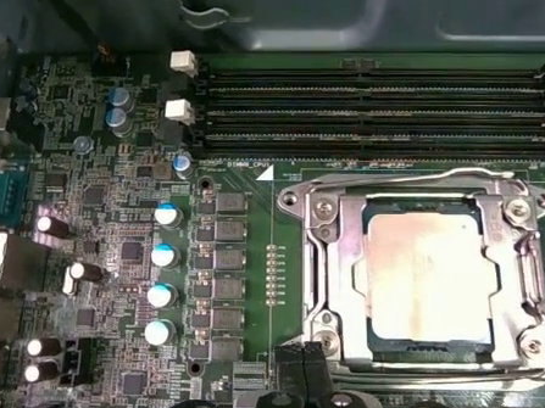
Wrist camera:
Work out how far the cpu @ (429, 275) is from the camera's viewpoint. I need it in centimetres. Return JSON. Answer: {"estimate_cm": 16.7}
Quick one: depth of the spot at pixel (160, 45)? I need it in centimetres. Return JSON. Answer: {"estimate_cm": 19.4}
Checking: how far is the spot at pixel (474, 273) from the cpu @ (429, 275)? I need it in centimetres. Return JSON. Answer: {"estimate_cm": 1.6}
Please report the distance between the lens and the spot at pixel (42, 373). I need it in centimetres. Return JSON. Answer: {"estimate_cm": 15.9}
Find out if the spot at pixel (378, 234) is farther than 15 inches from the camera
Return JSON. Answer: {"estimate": false}
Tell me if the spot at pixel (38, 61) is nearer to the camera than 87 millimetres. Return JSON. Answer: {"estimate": false}
